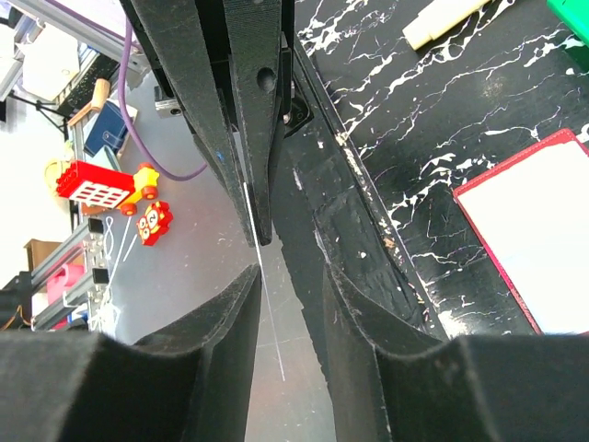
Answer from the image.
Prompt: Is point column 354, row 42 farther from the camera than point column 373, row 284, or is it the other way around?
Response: point column 354, row 42

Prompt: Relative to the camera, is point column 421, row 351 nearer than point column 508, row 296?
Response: Yes.

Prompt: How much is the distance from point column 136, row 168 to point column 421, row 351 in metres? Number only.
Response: 0.721

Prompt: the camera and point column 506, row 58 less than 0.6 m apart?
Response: Yes.

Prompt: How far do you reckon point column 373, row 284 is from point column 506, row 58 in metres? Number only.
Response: 0.253

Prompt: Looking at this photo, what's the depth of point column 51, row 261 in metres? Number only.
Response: 0.790

